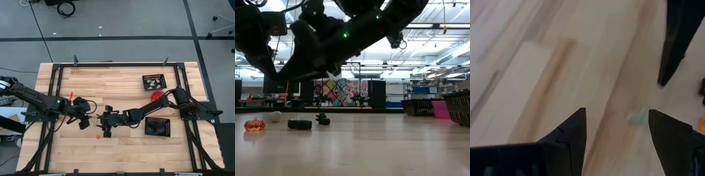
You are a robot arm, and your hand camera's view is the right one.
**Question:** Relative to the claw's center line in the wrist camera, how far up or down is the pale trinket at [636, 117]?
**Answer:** down by 4.7 centimetres

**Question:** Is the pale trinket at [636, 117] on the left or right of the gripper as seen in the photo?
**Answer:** right

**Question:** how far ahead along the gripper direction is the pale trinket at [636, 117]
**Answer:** 8.1 centimetres

